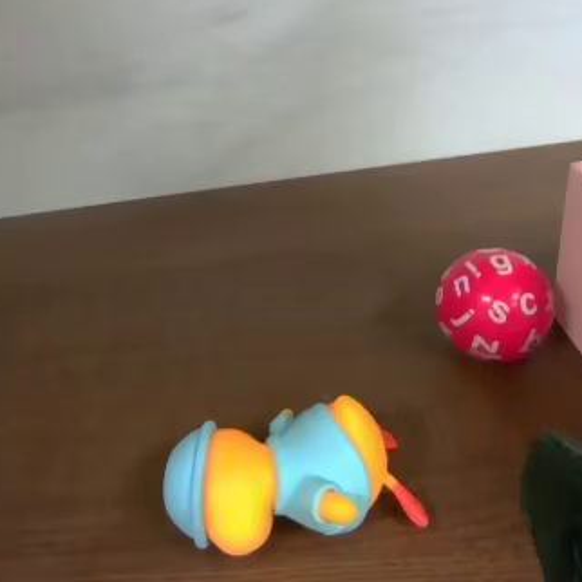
How far forward must the end effector still travel before its fingertips draw level with the red numbered ball @ column 494, row 291 (cm)? 20.8cm
Would the gripper have to move left or right to meet the red numbered ball @ column 494, row 291? right
